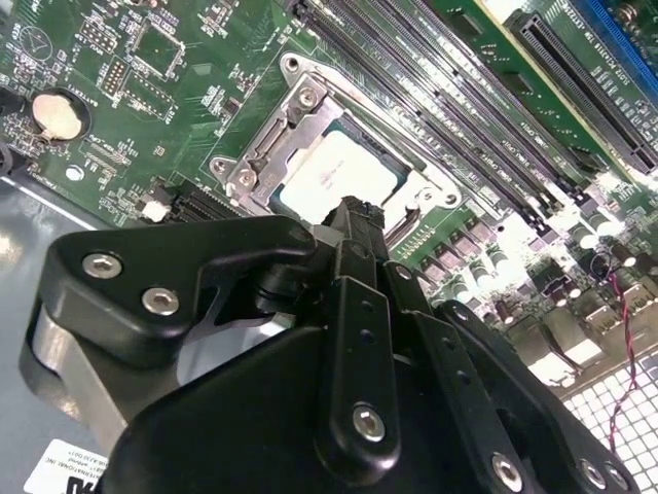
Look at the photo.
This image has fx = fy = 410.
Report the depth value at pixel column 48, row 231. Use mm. 183
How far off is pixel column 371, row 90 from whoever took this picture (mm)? 167
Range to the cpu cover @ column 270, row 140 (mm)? 174
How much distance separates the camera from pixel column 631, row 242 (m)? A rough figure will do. 0.21
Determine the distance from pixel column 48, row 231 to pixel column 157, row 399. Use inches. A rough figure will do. 6
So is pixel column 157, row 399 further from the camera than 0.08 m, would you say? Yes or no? No.
